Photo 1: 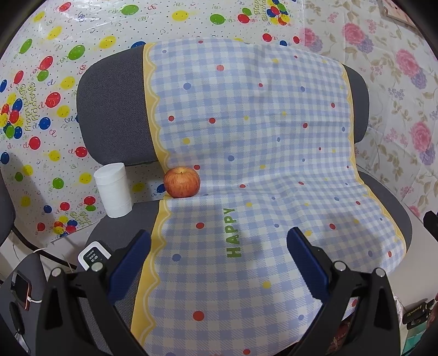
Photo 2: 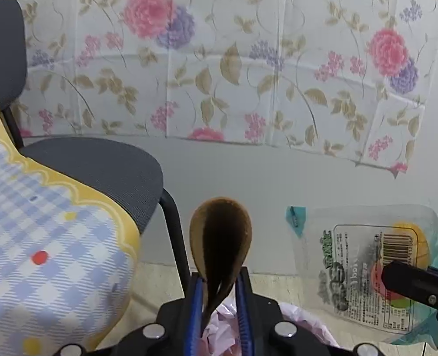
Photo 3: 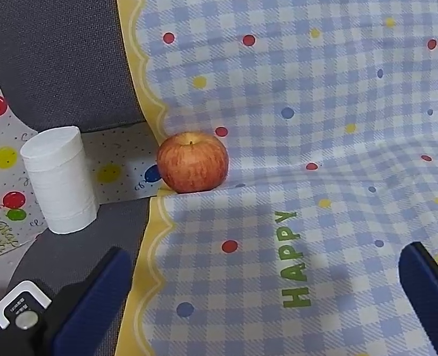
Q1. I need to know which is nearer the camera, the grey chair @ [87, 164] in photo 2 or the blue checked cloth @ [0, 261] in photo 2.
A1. The blue checked cloth

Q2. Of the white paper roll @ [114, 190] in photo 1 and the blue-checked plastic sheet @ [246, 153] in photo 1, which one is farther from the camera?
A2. The blue-checked plastic sheet

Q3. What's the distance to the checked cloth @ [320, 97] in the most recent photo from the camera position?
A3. ~0.361 meters

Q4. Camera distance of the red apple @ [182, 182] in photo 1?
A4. ~0.348 meters

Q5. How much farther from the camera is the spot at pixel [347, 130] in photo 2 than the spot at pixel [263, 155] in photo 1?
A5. 0.154 meters

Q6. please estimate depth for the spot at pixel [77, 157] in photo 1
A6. ~0.379 meters

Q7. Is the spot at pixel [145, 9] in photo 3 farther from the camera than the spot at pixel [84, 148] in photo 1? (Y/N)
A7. N

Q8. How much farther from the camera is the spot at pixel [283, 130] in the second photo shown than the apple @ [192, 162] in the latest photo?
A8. 0.204 meters

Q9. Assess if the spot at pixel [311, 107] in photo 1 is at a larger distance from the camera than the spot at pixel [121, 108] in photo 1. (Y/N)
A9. Y

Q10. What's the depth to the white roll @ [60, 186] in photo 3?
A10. ~0.329 meters

